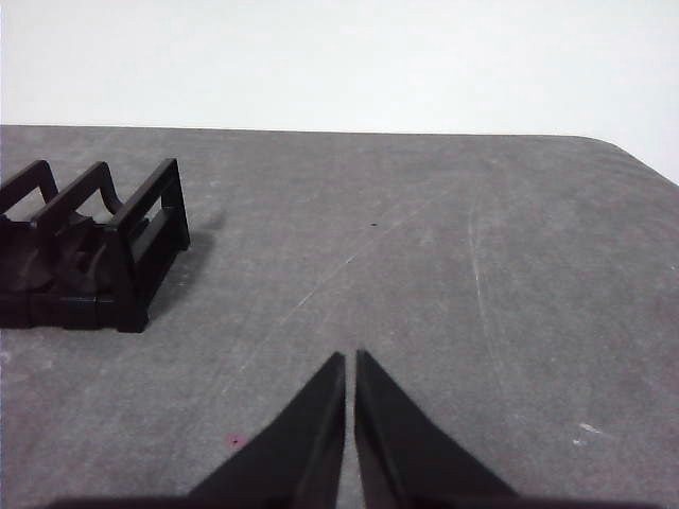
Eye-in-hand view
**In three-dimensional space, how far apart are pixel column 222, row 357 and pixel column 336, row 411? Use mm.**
221 millimetres

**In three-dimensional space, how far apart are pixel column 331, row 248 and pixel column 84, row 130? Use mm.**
460 millimetres

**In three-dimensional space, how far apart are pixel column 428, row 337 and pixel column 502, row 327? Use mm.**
56 millimetres

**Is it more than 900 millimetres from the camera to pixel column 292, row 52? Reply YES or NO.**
NO

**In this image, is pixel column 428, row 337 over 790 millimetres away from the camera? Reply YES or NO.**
NO

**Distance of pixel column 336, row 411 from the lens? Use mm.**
97 millimetres

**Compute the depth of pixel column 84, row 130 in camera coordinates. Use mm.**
667 millimetres

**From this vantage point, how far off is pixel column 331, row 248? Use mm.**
420 millimetres

